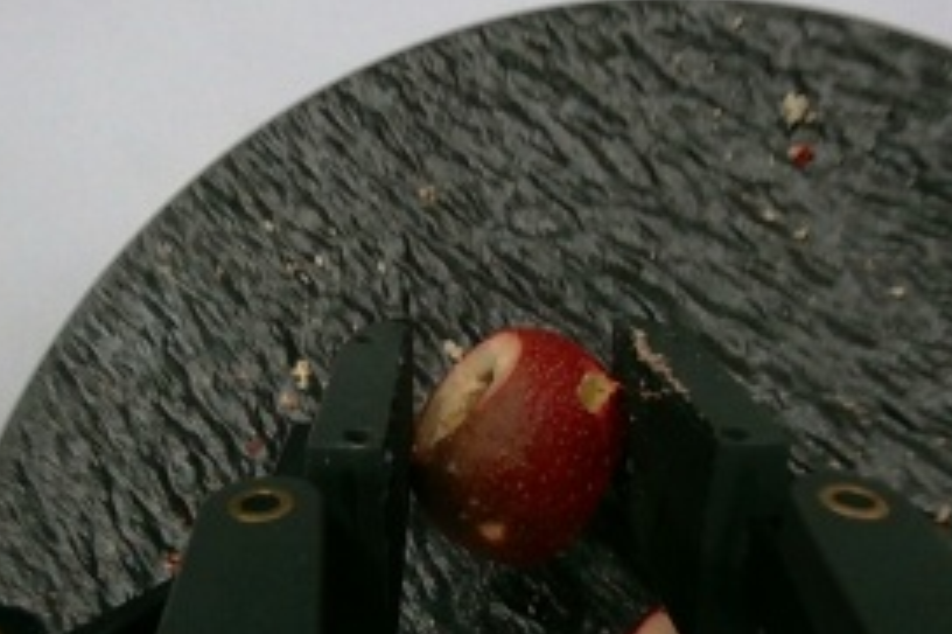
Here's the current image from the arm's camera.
<question>How wide must the gripper open to fit around the small red cored fruit at (519, 429), in millimetres? Digits only.</question>
<answer>24</answer>
